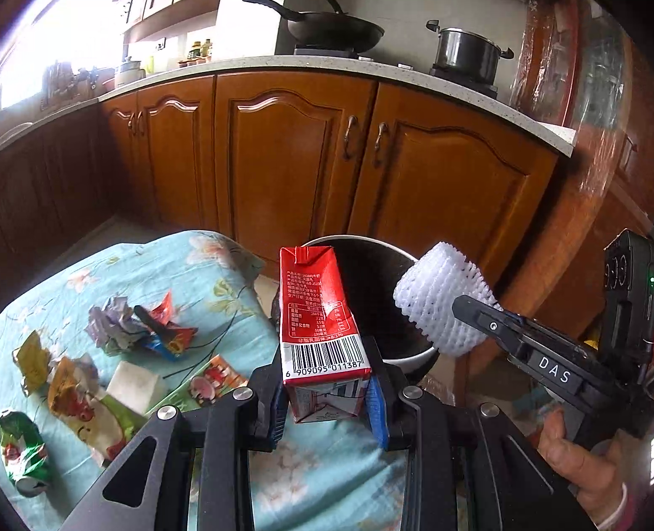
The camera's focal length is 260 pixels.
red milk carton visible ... YES
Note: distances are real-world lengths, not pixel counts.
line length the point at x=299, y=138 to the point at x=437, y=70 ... 46 cm
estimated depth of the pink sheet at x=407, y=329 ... Not in frame
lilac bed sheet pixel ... Not found
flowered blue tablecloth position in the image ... x=176, y=268
